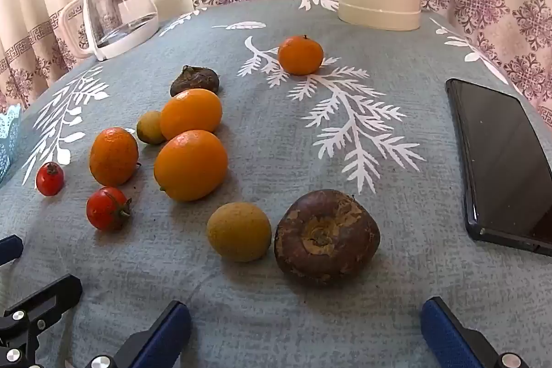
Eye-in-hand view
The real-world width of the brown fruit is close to 3.9 centimeters.
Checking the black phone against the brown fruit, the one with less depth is the brown fruit.
